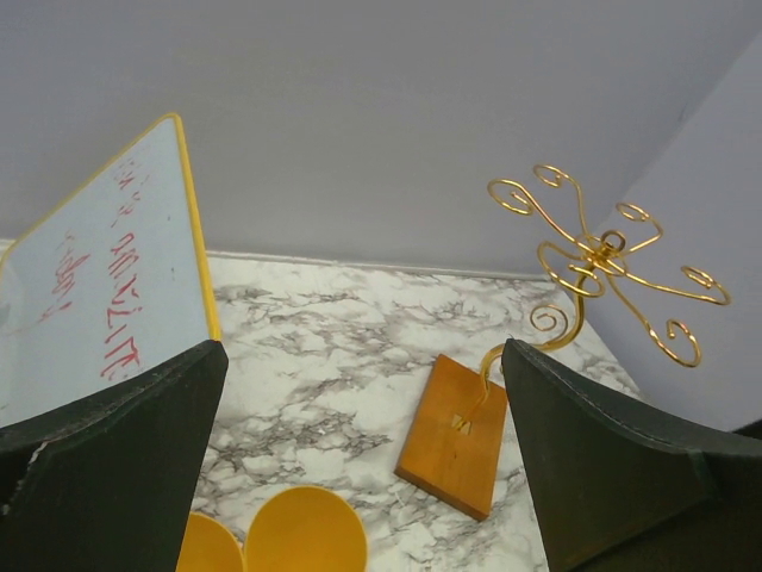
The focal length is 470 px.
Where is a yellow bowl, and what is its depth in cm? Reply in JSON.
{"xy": [305, 529], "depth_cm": 34.8}
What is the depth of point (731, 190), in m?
0.783
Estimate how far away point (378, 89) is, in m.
0.610
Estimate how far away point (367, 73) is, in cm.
58.9
